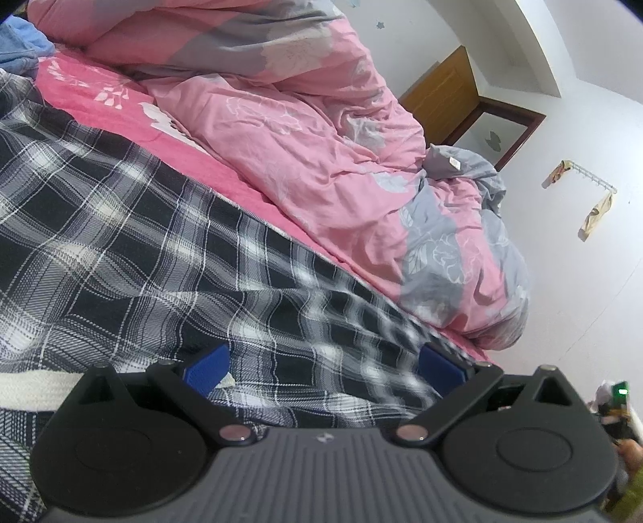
distance from camera to the pink bedsheet at column 225, row 172 ... 36 centimeters
distance from camera to the surface at column 505, row 206 ... 175 centimeters
distance from camera to the surface at column 502, row 304 ... 60 centimeters
distance from camera to the surface at column 308, row 280 ... 29 centimeters
distance from camera to the surface at column 373, row 250 ... 44 centimeters
distance from camera to the surface at column 340, row 52 ... 45 centimeters
closer to viewer the surface at column 457, row 181 vs the surface at column 168, row 182 ... the surface at column 168, row 182
dist the pink bedsheet at column 225, row 172 to the surface at column 505, row 206 ... 197 centimeters
